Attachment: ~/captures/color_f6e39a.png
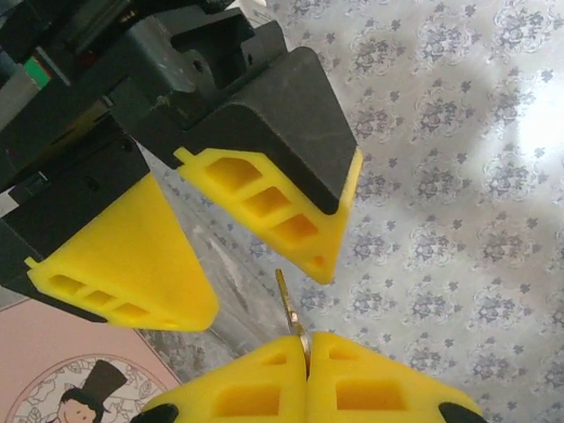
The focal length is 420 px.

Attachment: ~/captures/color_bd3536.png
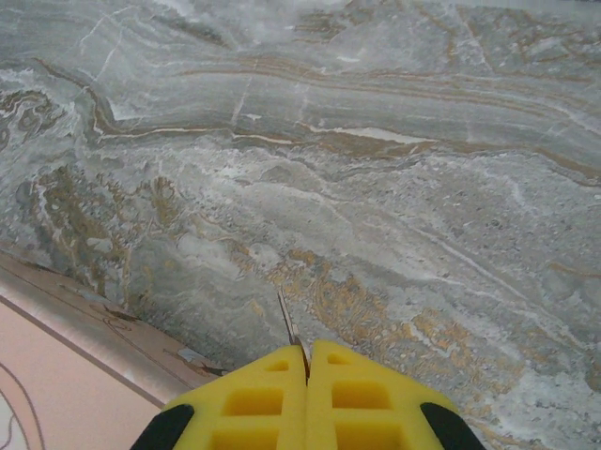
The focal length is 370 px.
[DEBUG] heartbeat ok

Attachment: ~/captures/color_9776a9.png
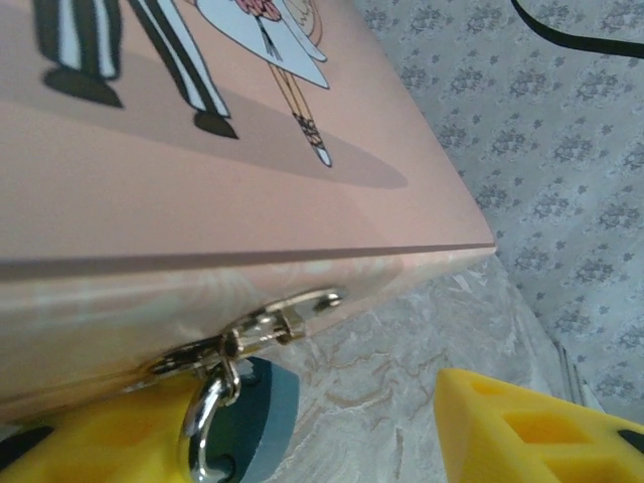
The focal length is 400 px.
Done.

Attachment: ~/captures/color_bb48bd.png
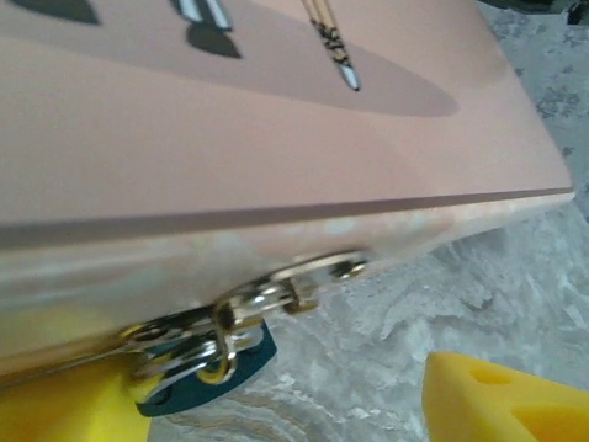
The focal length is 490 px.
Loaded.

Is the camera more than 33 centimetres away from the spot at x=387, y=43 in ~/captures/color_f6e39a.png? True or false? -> true
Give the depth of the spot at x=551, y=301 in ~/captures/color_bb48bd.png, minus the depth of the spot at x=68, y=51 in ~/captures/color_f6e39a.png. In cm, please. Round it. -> 26 centimetres
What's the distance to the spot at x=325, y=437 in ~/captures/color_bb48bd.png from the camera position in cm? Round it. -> ~15 centimetres
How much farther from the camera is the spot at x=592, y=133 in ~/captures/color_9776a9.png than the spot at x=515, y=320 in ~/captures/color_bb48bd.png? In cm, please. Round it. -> 26 centimetres
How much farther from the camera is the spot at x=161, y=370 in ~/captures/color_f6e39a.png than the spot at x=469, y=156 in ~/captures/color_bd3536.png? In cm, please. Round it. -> 17 centimetres
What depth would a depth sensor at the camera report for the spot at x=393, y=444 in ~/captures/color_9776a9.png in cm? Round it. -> ~18 centimetres
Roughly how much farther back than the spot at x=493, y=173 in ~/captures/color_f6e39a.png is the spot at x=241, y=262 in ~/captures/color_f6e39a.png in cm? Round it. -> ~16 centimetres
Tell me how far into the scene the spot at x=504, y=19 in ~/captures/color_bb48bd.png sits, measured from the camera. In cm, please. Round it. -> ~61 centimetres
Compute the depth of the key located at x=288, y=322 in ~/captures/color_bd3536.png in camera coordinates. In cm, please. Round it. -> ~18 centimetres
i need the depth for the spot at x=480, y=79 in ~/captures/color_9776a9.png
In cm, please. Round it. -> ~60 centimetres
